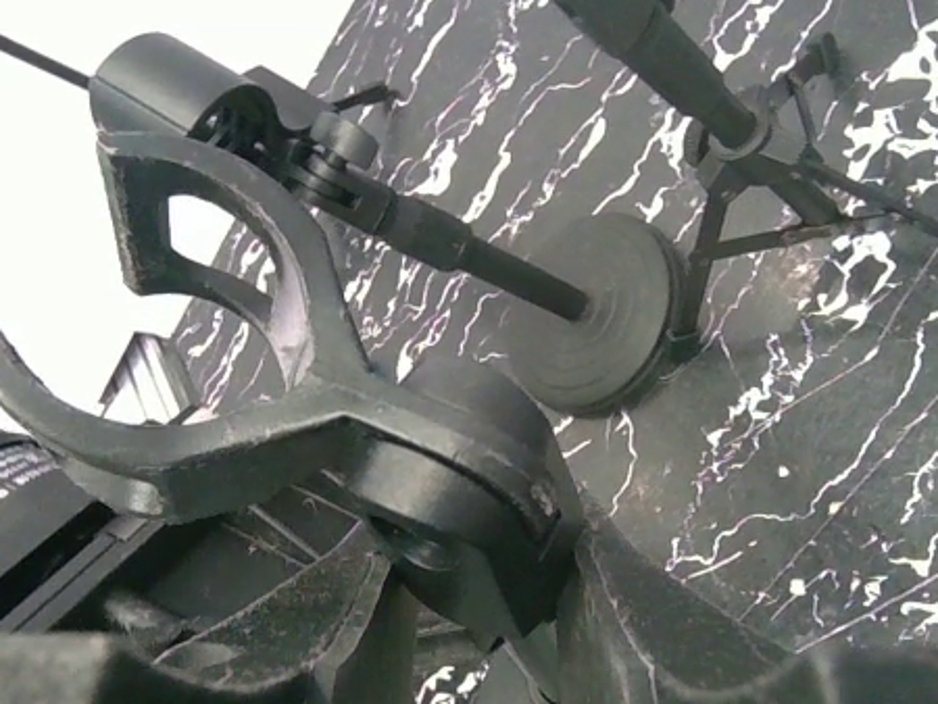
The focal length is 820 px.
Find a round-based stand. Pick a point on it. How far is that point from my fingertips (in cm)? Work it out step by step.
Where the fingertips would meet: pixel (489, 502), depth ≈ 14.9 cm
Round-based stand: pixel (590, 365), depth ≈ 41.8 cm
Forward = object depth − fingertip depth = 41.8 − 14.9 = 26.9 cm
Right of the fingertips ≈ 4.9 cm
Down from the fingertips ≈ -3.4 cm
Distance = √(forward² + right² + down²) = √(26.9² + 4.9² + (-3.4)²) = 27.6 cm
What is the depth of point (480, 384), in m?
0.12
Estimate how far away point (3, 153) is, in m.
0.68
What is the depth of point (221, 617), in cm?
19.9
